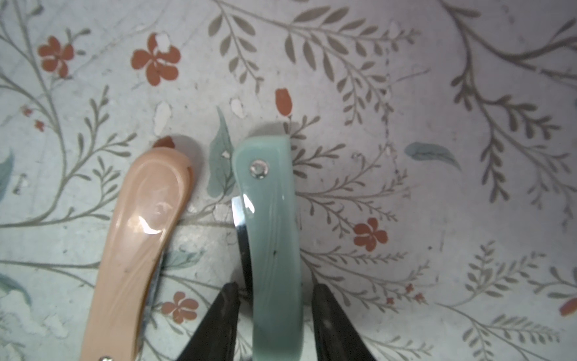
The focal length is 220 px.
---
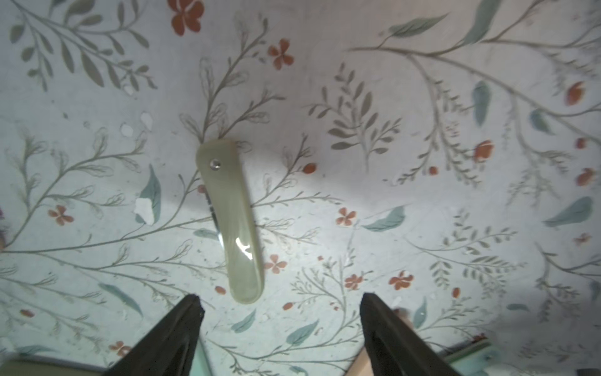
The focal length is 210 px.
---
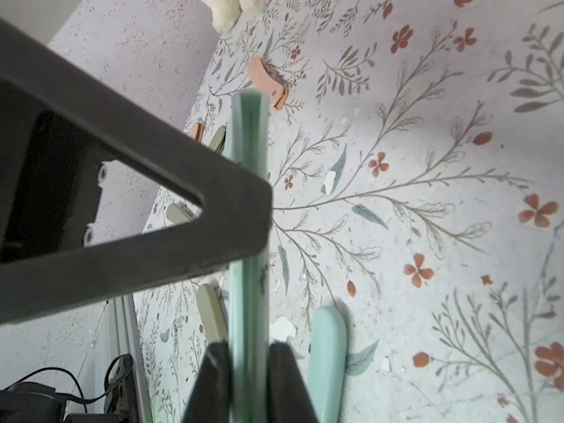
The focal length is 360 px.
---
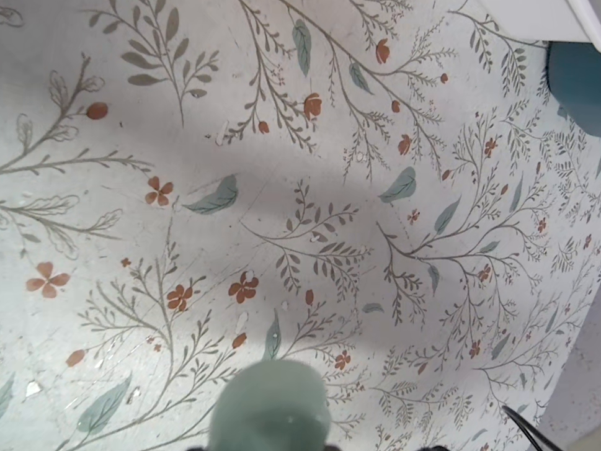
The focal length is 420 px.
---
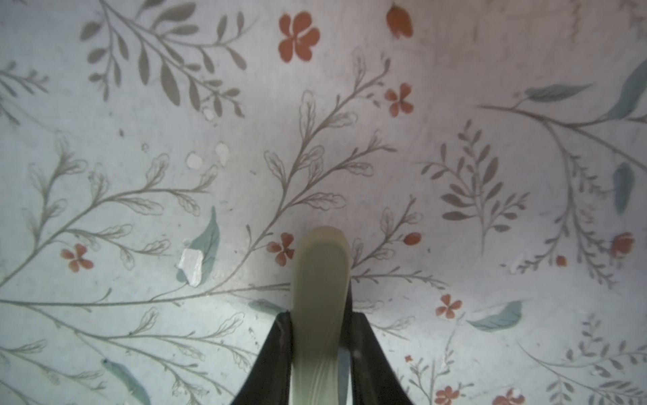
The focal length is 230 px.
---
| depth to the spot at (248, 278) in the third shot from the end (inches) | 3.2 |
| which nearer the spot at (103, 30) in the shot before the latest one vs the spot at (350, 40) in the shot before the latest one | spot at (103, 30) in the shot before the latest one |
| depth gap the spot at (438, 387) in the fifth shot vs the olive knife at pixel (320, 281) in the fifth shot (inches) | 1.0 |
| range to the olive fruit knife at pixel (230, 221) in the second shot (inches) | 5.0 |
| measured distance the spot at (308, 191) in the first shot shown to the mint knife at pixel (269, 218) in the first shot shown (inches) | 0.8 |
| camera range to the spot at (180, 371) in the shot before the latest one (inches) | 7.9 |
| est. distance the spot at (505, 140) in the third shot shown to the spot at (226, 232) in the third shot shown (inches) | 5.7 |
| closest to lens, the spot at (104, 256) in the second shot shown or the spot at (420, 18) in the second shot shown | spot at (420, 18) in the second shot shown |
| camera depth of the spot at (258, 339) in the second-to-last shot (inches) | 9.0 |
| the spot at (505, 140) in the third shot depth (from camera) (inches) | 6.5 |
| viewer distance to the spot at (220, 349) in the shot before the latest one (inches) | 8.4 |
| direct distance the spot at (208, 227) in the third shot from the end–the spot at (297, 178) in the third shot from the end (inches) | 8.3 |
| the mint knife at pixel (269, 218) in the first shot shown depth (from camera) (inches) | 3.4 |
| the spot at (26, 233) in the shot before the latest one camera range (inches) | 5.8 |
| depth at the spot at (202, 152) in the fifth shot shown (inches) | 3.6 |
